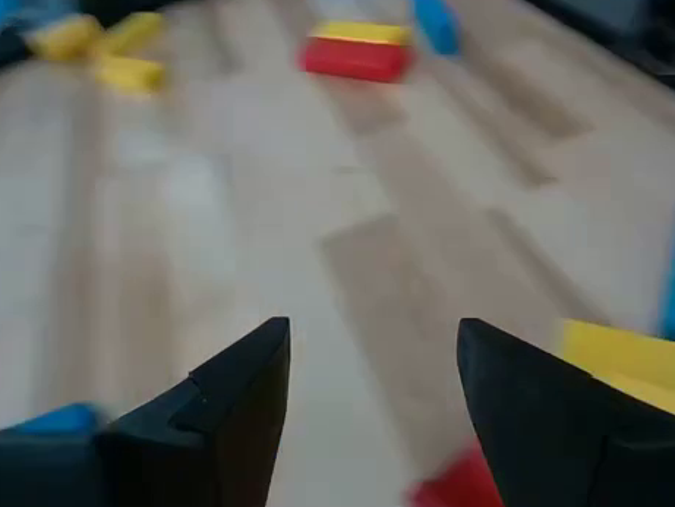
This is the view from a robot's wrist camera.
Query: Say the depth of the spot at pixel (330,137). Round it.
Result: 33 cm
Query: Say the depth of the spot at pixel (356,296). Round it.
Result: 24 cm
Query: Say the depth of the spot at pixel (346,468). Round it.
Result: 19 cm
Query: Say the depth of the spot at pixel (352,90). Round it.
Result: 36 cm
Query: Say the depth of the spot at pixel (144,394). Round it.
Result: 23 cm
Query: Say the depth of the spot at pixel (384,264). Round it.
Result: 25 cm
